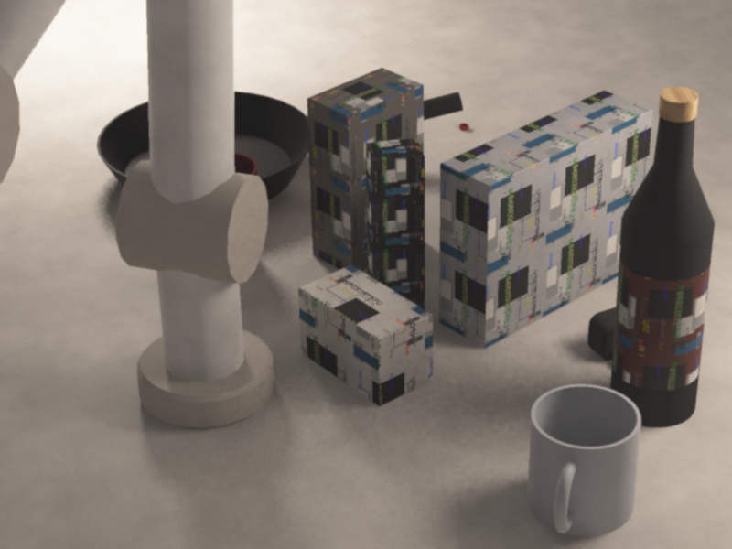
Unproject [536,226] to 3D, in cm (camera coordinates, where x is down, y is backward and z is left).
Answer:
(-4.4, -156.5, -15.7)

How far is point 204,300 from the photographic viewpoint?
1.44 meters

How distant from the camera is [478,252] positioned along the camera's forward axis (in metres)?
1.54

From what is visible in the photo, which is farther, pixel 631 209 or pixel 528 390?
pixel 528 390

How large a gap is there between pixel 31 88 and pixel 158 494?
0.83m

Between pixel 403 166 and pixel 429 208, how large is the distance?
30.1 cm

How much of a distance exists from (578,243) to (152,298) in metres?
0.42

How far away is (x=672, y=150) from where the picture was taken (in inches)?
53.58

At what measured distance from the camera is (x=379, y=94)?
1646 mm

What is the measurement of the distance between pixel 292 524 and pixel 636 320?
0.34 metres

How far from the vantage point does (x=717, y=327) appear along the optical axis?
5.282 ft

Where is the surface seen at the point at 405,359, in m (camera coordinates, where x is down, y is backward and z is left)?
(0.075, -1.505, -0.035)

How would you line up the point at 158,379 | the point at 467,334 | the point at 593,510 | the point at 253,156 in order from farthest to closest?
1. the point at 253,156
2. the point at 467,334
3. the point at 158,379
4. the point at 593,510

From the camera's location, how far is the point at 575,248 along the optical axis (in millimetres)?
1621

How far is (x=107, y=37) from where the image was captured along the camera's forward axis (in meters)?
2.22

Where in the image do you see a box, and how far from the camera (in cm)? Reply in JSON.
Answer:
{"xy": [366, 334], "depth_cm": 148.3}

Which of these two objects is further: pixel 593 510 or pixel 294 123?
pixel 294 123

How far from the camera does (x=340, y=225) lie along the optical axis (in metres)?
1.68
